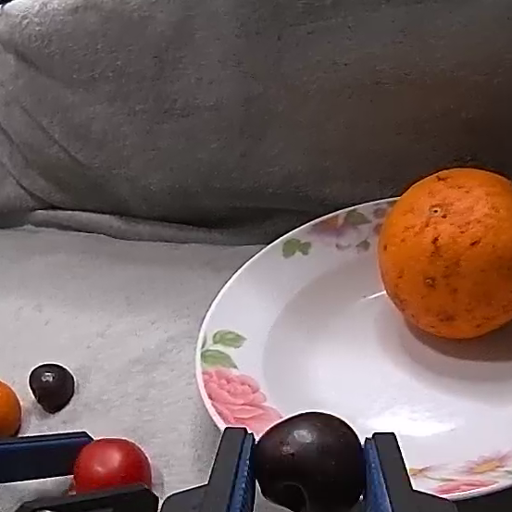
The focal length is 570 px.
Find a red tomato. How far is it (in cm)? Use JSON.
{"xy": [110, 460], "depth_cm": 20.3}
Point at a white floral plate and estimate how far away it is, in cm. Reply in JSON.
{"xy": [305, 330], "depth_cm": 26.1}
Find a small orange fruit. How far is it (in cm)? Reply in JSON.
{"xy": [465, 247], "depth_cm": 20.8}
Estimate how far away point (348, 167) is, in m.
0.29
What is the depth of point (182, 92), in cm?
29.2
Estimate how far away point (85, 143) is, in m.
0.36
